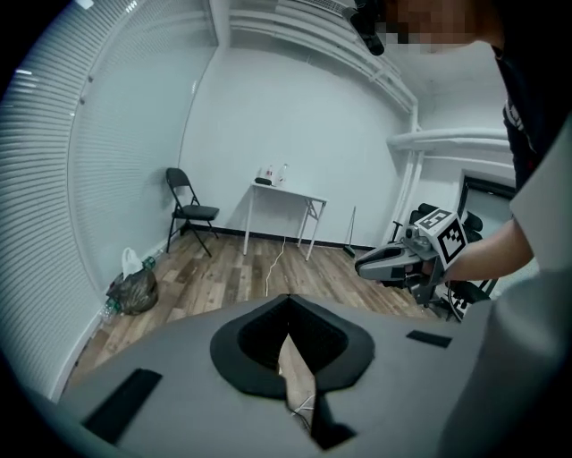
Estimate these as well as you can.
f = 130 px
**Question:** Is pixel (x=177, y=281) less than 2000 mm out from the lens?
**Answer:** yes

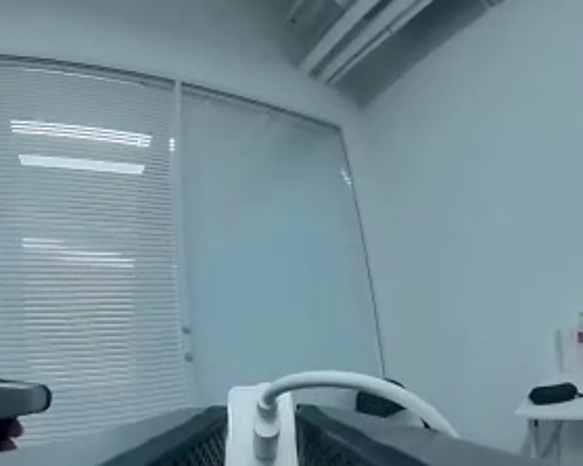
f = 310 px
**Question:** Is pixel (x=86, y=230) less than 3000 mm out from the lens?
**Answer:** yes

